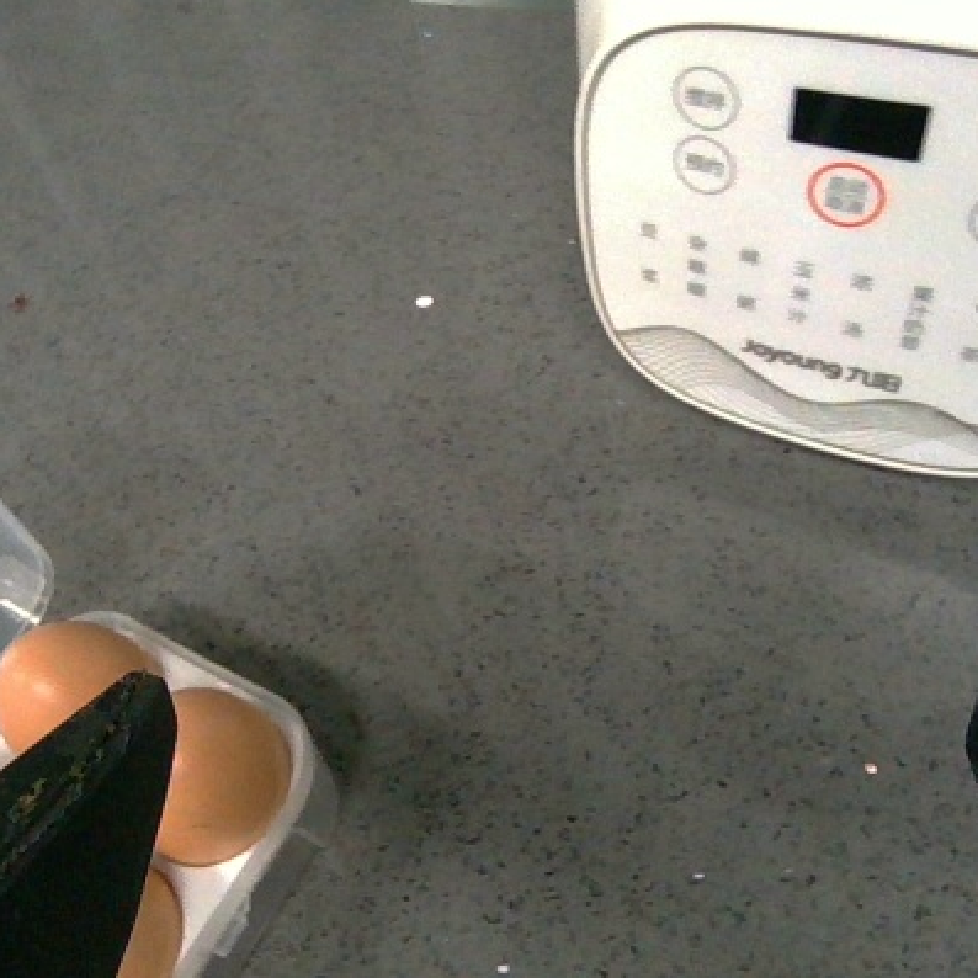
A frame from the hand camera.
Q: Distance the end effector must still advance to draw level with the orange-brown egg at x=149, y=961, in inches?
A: About 2.4 inches.
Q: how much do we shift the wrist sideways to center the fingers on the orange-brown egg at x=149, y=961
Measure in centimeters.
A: That's 8.2 centimeters left.
